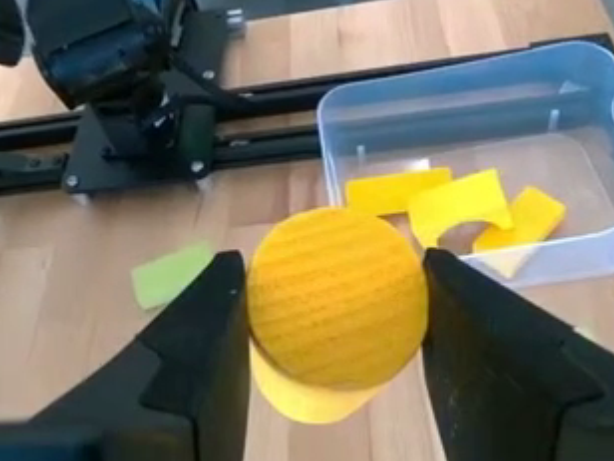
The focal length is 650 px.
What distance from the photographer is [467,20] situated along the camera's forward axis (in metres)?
0.59

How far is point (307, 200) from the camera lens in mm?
496

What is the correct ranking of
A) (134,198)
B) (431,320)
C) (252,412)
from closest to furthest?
1. (431,320)
2. (252,412)
3. (134,198)

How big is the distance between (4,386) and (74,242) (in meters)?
0.12

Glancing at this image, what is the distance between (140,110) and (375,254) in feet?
1.39

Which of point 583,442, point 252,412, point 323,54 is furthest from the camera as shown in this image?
point 323,54

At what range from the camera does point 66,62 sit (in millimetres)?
426

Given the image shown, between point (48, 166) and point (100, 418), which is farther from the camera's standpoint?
point (48, 166)

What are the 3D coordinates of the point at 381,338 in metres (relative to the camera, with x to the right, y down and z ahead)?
(0.011, 0.016, 0.102)

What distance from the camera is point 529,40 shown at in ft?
1.85

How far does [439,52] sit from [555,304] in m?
0.26

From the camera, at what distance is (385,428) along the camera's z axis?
15.36 inches

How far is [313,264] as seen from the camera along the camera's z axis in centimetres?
10.4

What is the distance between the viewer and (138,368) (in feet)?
0.23

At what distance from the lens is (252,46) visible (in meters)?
0.61

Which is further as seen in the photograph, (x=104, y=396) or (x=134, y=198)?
(x=134, y=198)

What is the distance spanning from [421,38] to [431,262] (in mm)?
517

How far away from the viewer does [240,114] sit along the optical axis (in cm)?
54.4

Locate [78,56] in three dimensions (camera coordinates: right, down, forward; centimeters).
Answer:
(-15.6, -11.8, 42.8)

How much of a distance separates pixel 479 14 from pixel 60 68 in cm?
37.7

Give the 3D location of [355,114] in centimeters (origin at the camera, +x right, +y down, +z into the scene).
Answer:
(3.5, -8.5, 47.1)

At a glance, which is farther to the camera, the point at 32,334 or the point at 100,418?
the point at 32,334

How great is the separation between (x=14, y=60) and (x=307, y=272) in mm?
103
